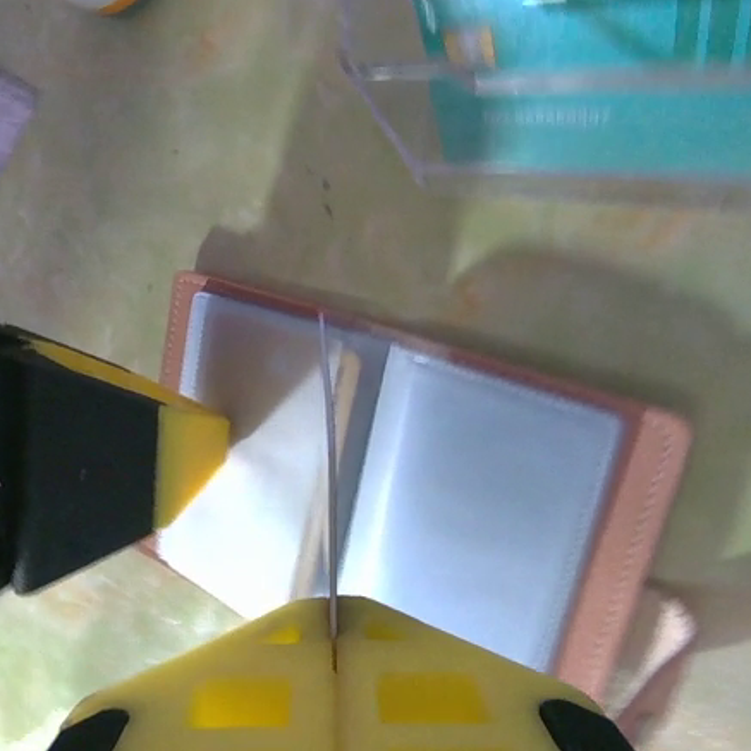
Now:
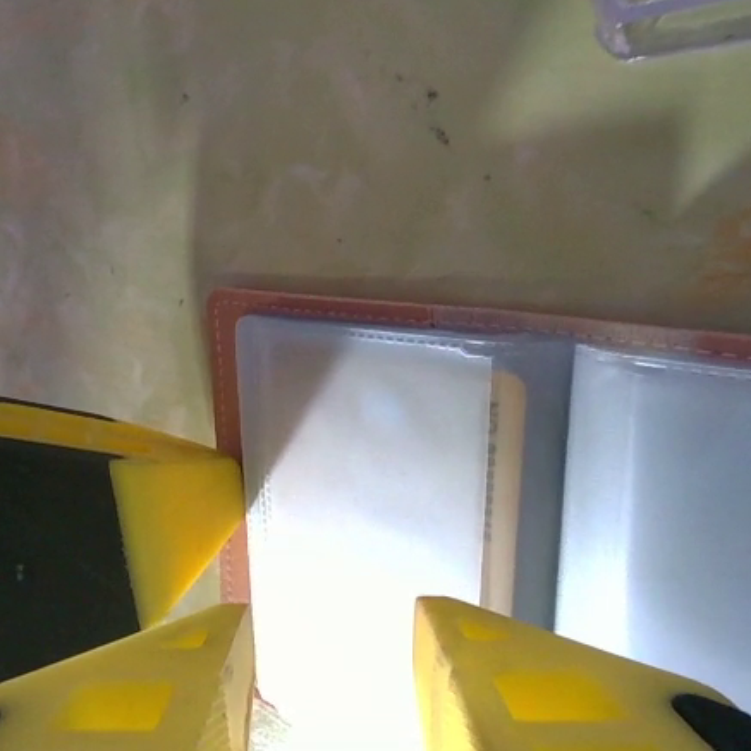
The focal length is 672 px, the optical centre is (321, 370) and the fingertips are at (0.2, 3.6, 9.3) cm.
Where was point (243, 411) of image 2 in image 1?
[184, 362]
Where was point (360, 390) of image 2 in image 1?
[265, 353]
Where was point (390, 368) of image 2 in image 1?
[284, 340]
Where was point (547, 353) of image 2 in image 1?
[371, 345]
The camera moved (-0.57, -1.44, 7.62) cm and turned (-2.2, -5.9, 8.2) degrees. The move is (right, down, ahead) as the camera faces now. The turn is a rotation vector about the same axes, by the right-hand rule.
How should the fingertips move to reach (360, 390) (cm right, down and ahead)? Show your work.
Match in image 1: (265, 353)
Lens distortion: small
With the camera's turn undone = (265, 353) rotated by (2.2, 5.9, -8.2) degrees = (330, 331)
Shift in y = 331 - 390 = -59 px
Pixels from centre = 331 - 370 = -39 px
Depth = (focal length * move down - pixels from centre * move ahead) / shift = (672 * (-1.44) - (-39) * 7.62) / (-59) = (-967.68 - (-297.18)) / (-59) = -670.5 / (-59) = 11.4 cm
Right of the camera = (x - centre x) * depth / focal length = (360 - 321) * 11.4 / 672 = 0.7 cm
Down from the camera = (y - centre y) * depth / focal length = (390 - 370) * 11.4 / 672 = 0.3 cm
Offset = (right, down, depth) - fingertips = (0.7, 0.3, 11.4) - (0.2, 3.6, 9.3) = (0.5, -3.3, 2.1) cm
Between the fingers? no
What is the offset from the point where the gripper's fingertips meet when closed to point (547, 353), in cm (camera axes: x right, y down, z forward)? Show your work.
Match in image 1: (371, 345)
Lens distortion: small
With the camera's turn undone = (371, 345) rotated by (2.2, 5.9, -8.2) degrees = (435, 307)
Shift in x = 435 - 547 = -112 px
Pixels from centre = 435 - 321 = 114 px
Depth = (focal length * move right - pixels from centre * move ahead) / shift = (672 * (-0.57) - 114 * 7.62) / (-112) = (-383.04 - 868.68) / (-112) = -1251.72 / (-112) = 11.2 cm
Right of the camera = (x - centre x) * depth / focal length = (547 - 321) * 11.2 / 672 = 3.8 cm
Down from the camera = (y - centre y) * depth / focal length = (353 - 370) * 11.2 / 672 = -0.3 cm
Offset = (right, down, depth) - fingertips = (3.8, -0.3, 11.2) - (0.2, 3.6, 9.3) = (3.6, -3.9, 1.9) cm
Between the fingers? no
